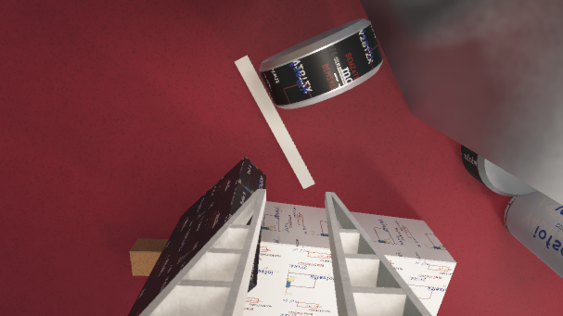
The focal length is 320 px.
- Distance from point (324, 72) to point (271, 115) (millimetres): 99 mm
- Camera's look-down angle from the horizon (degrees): 69 degrees
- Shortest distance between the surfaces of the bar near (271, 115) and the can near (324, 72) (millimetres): 19 mm
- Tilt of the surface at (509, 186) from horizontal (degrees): 0 degrees
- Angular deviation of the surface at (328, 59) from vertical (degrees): 87 degrees
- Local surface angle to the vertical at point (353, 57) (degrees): 66 degrees
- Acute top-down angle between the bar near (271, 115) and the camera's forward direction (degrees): 26 degrees
